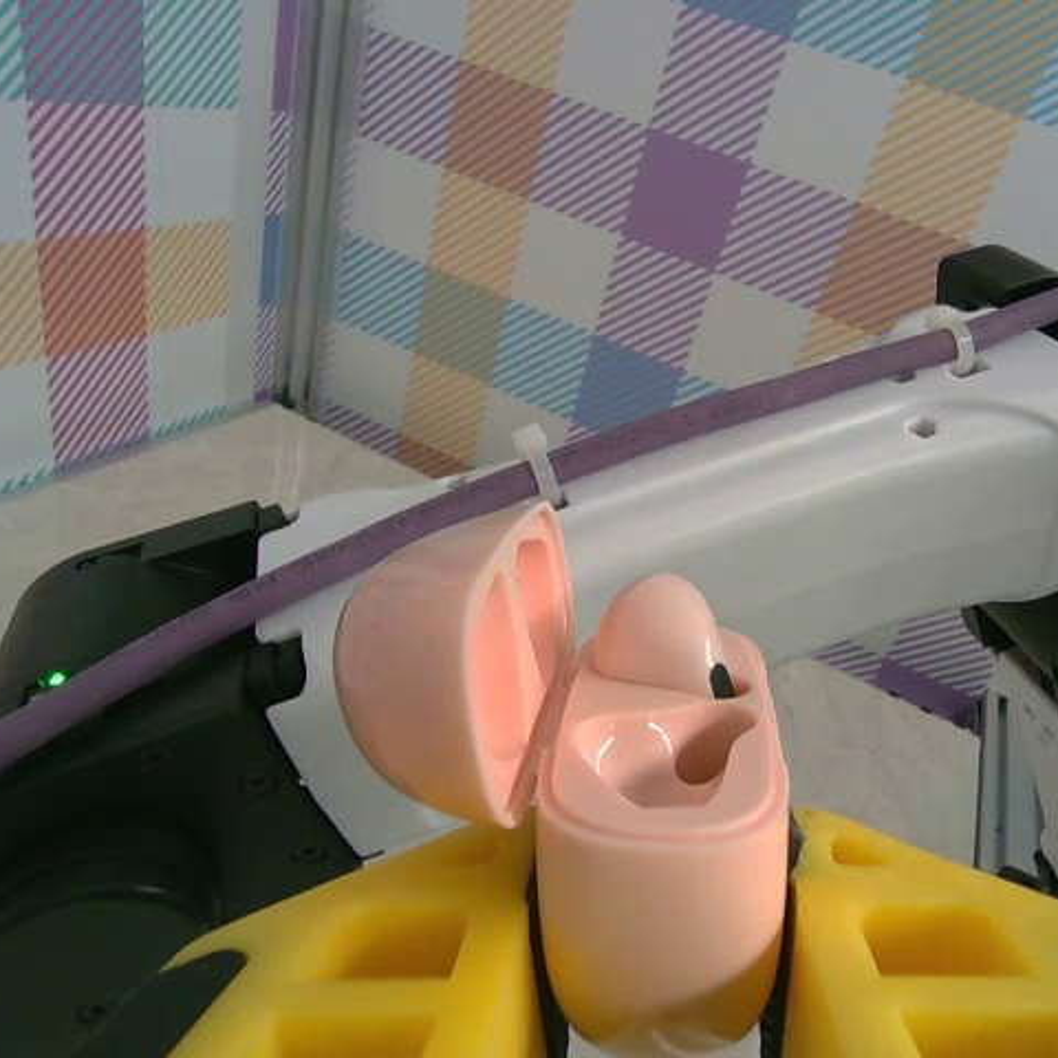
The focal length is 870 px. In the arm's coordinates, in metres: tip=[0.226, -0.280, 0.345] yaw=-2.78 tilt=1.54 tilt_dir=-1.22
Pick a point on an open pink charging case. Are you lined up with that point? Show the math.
Open pink charging case: pixel (660, 871)
Spot straight below the gripper: (664, 859)
Offset right in the picture ~ -0.008 m
Offset up in the picture ~ -0.023 m
Picture right, in the arm's axes = (cos(yaw), sin(yaw)) = (cos(-2.78), sin(-2.78)) = (-0.935, -0.354)
Picture up, in the arm's axes = (-sin(yaw), cos(yaw)) = (0.354, -0.935)
Move = offset right * picture right + offset up * picture up = -0.008 * (-0.935, -0.354) + (-0.023) * (0.354, -0.935) = (-0.001, 0.024) m
Goal = tip + move = (0.226, -0.280) + (-0.001, 0.024) = (0.225, -0.256) m
Distance to move = sqrt((-0.001)**2 + 0.024**2) = 0.024 m
Lined up (within 0.02 m)? 0.024 >= 0.02, so no
